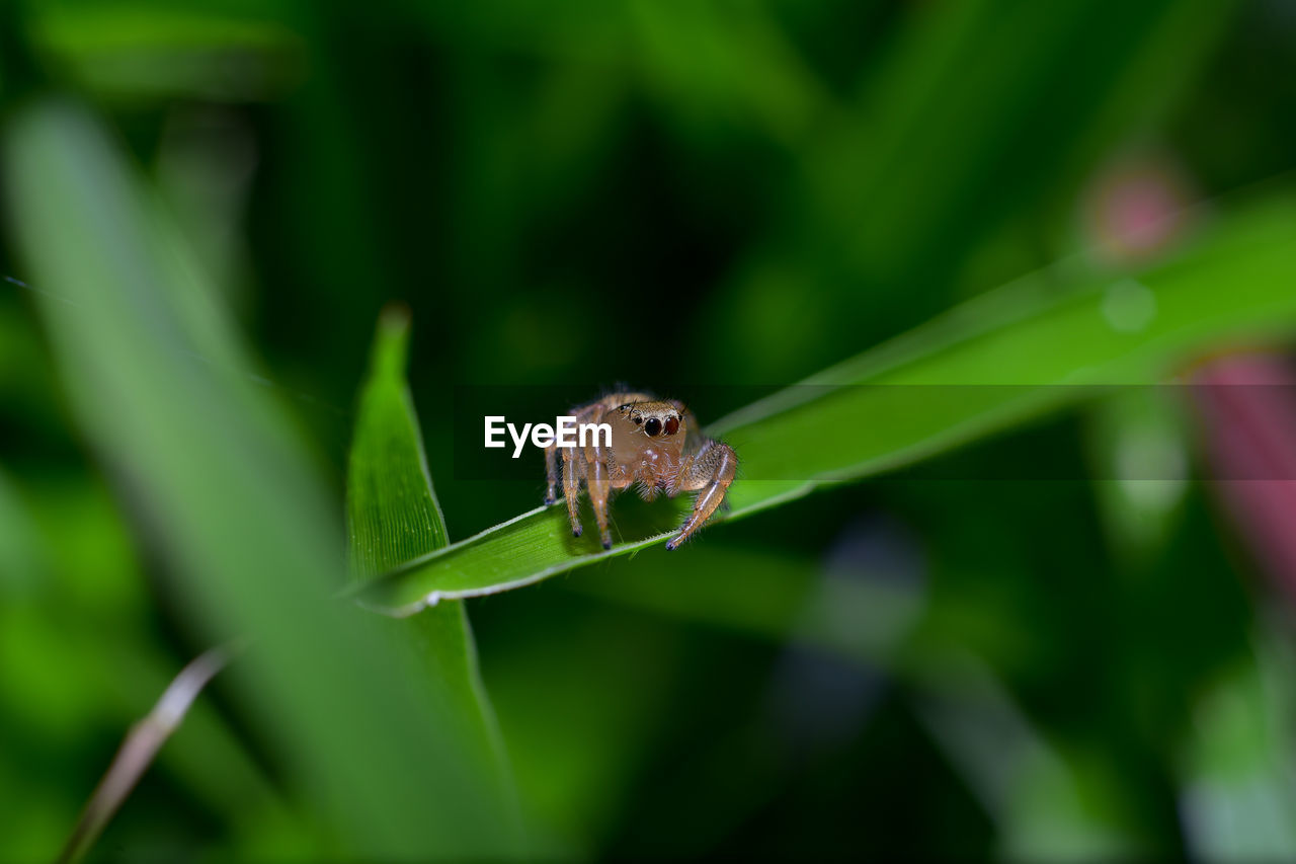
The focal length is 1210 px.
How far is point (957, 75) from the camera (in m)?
0.077
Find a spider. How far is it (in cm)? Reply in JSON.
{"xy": [642, 461], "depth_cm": 5.3}
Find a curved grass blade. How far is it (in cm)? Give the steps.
Location: (412, 534)
Edges: (385, 312), (502, 830)
Apparent size = √((502 - 385)² + (830 - 312)²) = 531 px
Real size ≈ 2.1 cm
Depth = focal length × real size / apparent size = 1210 × 2.1 / 531 = 4.8 cm
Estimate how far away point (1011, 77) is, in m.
0.077
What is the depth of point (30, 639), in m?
0.079
